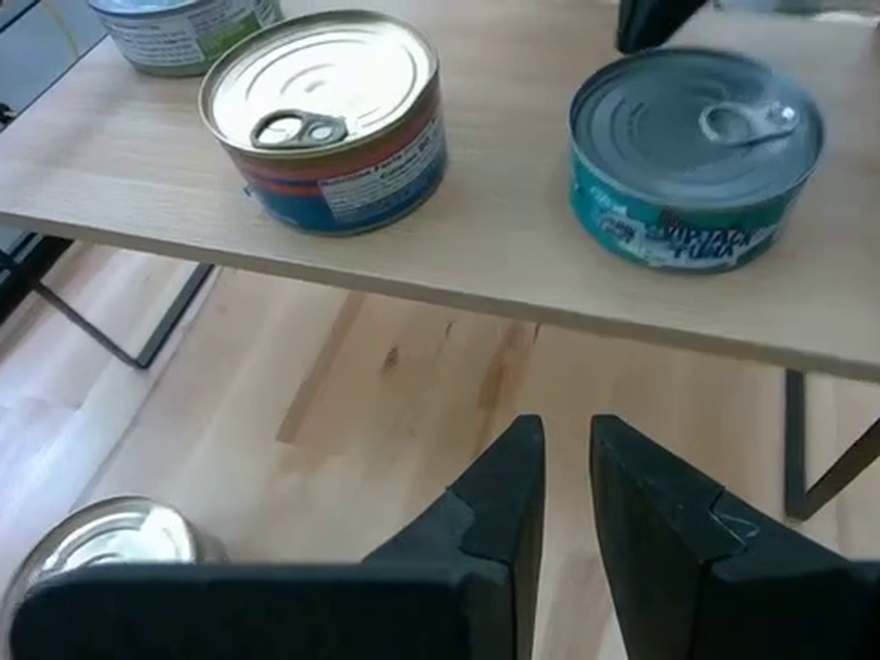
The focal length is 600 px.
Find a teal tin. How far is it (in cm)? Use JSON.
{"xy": [695, 129], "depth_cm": 20.2}
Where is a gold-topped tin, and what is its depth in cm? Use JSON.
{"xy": [319, 118], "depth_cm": 20.2}
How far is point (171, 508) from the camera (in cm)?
27.9
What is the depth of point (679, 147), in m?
0.198
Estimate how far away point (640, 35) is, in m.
0.236
